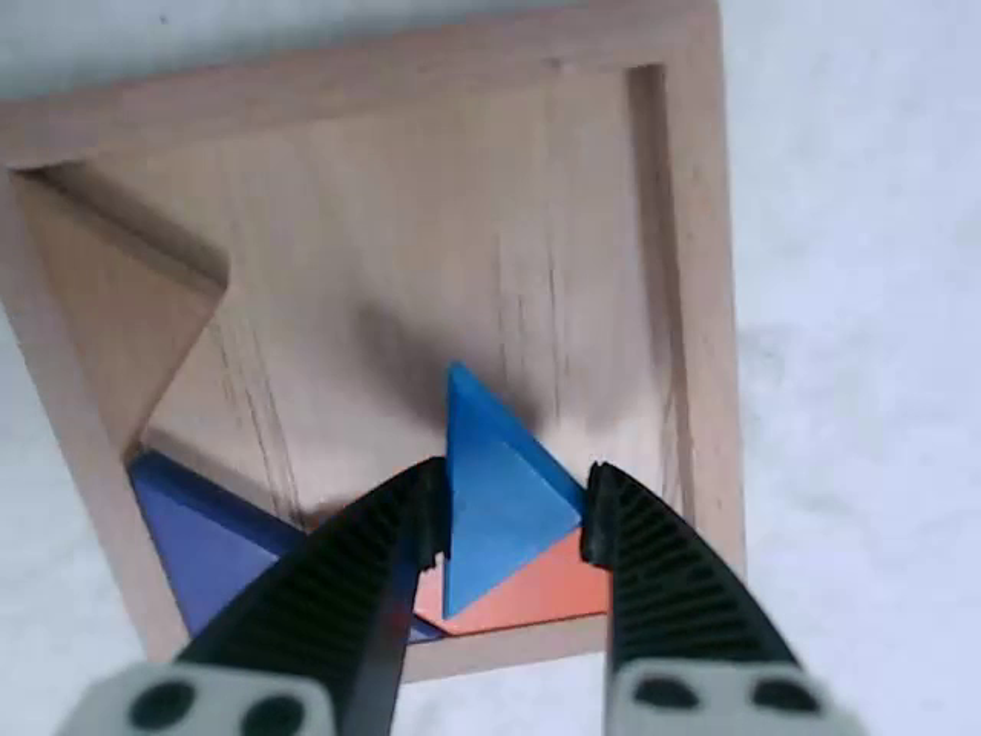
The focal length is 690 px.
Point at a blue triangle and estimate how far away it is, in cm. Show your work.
Pixel: (515, 499)
Endpoints: (451, 490), (582, 493)
Size in pixels = sqrt((582 - 451)^2 + (493 - 490)^2) = 131 px
Real size ≈ 2.2 cm
Distance = focal length * real size / size in pixels = 690 * 2.2 / 131 = 11.6 cm
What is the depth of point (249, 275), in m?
0.120
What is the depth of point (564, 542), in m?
0.134
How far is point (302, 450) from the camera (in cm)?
13.3
